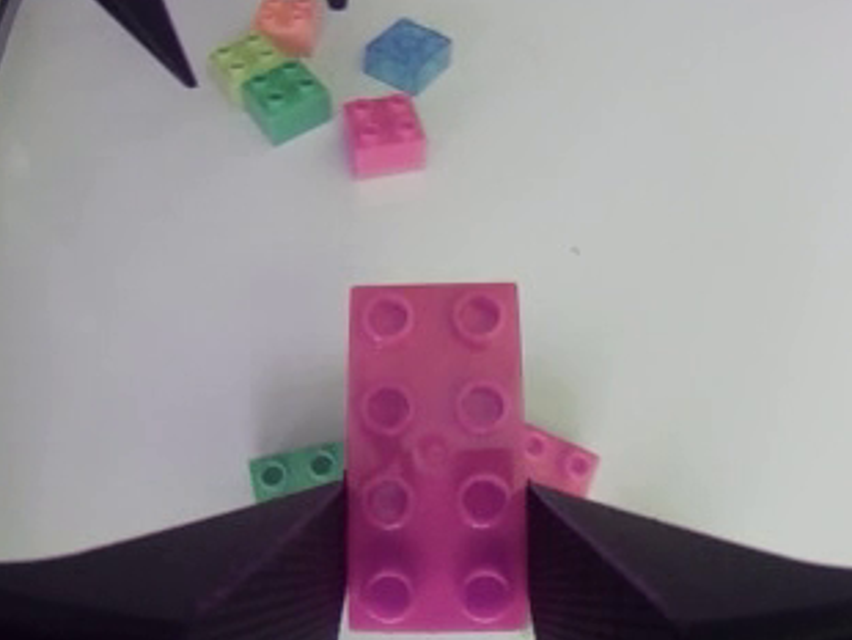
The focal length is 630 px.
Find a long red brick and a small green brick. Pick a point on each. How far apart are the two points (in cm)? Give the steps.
Long red brick: at (438, 451), depth ≈ 10.5 cm
Small green brick: at (298, 468), depth ≈ 19.1 cm
Offset in the image plane ≈ 5.1 cm
Depth offset = 19.1 - 10.5 = 8.6 cm
Distance = sqrt(offset in the image plane^2 + depth offset^2) = sqrt(5.1^2 + 8.6^2) = 10.0 cm
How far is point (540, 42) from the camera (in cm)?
32.2
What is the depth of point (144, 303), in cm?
23.2
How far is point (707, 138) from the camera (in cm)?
30.2
